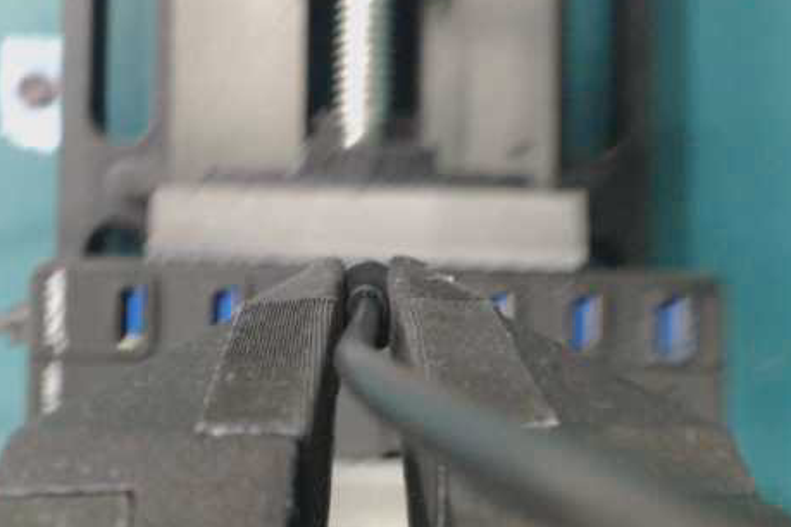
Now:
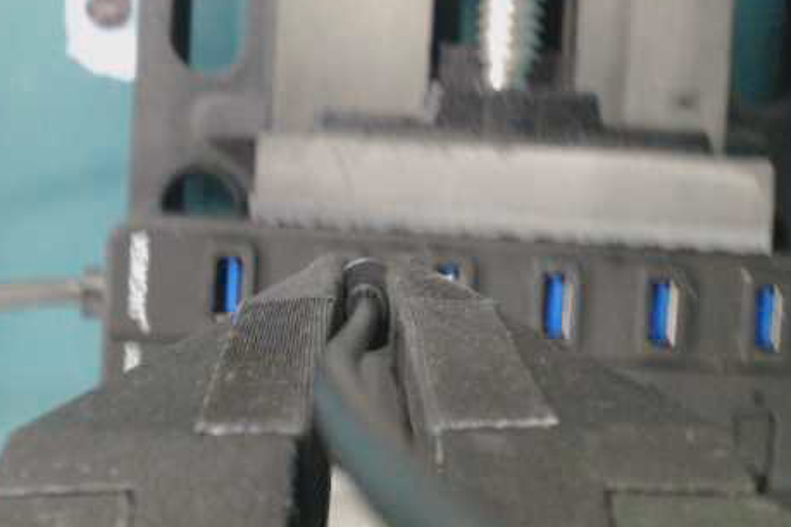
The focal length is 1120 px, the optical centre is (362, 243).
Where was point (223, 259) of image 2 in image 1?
[126, 292]
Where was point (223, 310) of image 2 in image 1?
[128, 335]
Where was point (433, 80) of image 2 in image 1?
[305, 139]
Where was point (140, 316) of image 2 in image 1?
[53, 343]
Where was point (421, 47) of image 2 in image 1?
[294, 113]
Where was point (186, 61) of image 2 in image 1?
[103, 133]
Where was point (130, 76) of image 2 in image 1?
[54, 148]
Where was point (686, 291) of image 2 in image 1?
[515, 304]
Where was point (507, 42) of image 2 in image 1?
[363, 104]
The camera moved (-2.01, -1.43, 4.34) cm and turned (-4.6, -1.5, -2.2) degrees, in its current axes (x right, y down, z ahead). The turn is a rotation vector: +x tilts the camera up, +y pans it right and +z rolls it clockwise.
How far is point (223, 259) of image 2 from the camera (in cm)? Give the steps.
Same point in image 1: (126, 292)
Lens distortion: small
Corrected for the turn = (126, 292) rotated by (4.6, 1.5, 2.2) degrees = (156, 194)
Shift in x = 156 - 223 = -67 px
Pixels from centre = 156 - 362 = -206 px
Depth = (focal length * move right - pixels from centre * move ahead) / shift = (1120 * (-2.01) - (-206) * 4.34) / (-67) = (-2251.2 - (-894.04)) / (-67) = -1357.16 / (-67) = 20.3 cm
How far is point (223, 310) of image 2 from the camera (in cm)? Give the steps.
Same point in image 1: (128, 335)
Lens distortion: small
Corrected for the turn = (128, 335) rotated by (4.6, 1.5, 2.2) degrees = (158, 236)
Shift in y = 236 - 310 = -74 px
Pixels from centre = 236 - 243 = -7 px
Depth = (focal length * move down - pixels from centre * move ahead) / shift = (1120 * (-1.43) - (-7) * 4.34) / (-74) = (-1601.6 - (-30.38)) / (-74) = -1571.22 / (-74) = 21.2 cm
